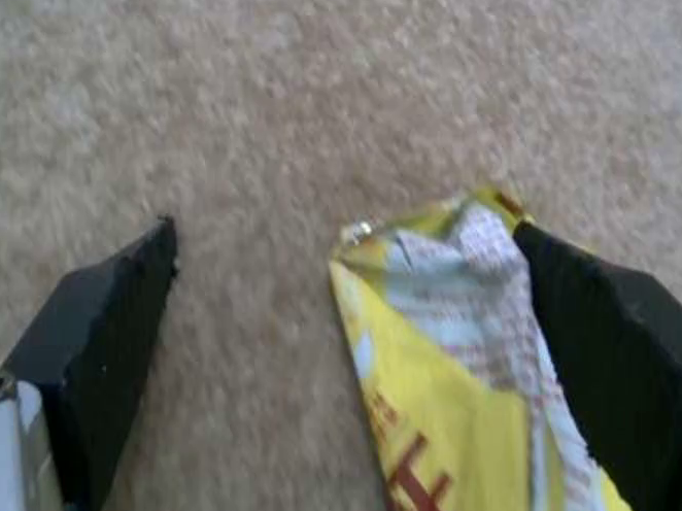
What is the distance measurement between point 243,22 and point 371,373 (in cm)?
9.6

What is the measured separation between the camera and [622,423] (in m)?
0.10

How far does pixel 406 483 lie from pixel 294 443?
0.089ft

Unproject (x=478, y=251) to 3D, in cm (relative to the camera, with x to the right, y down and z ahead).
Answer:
(3.7, -0.1, 14.1)

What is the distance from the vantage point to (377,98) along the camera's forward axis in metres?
0.17

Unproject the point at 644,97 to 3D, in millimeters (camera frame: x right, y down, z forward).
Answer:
(128, -50, 221)

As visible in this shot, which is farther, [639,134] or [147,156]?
[639,134]

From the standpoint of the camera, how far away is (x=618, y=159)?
197 millimetres

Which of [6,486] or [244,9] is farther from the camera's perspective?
[244,9]

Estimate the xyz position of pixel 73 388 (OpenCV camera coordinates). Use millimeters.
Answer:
(-42, 16, 75)

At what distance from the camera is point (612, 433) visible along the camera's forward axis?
101 mm

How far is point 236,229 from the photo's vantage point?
13.3cm

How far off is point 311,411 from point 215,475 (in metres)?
0.03

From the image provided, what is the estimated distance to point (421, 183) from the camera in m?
0.16

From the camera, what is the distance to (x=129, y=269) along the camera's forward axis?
0.328ft

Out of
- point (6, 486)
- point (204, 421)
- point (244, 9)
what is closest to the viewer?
point (6, 486)

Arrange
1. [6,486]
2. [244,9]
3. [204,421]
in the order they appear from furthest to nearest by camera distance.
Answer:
[244,9], [204,421], [6,486]

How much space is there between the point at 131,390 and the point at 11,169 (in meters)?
0.06

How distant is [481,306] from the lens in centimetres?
13.8

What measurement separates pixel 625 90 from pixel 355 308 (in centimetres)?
15.8

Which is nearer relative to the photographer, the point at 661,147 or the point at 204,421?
the point at 204,421

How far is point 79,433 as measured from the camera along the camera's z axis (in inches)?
3.00
